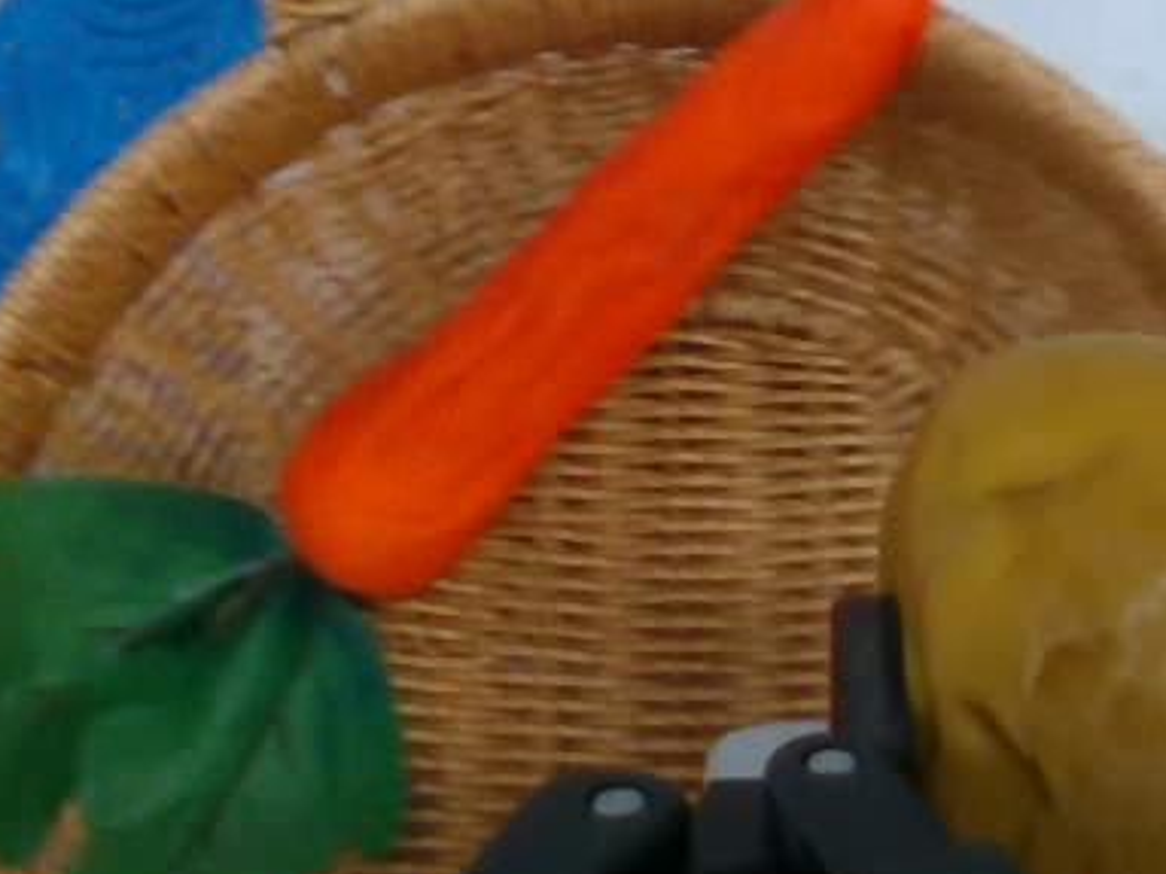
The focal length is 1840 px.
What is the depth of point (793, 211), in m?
0.38
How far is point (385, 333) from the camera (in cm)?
40.3
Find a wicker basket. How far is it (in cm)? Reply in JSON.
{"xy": [707, 452], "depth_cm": 38.2}
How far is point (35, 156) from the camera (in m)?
0.55
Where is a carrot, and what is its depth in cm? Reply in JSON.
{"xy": [604, 269], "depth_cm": 33.4}
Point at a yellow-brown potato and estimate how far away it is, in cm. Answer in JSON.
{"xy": [1146, 637], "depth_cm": 15.6}
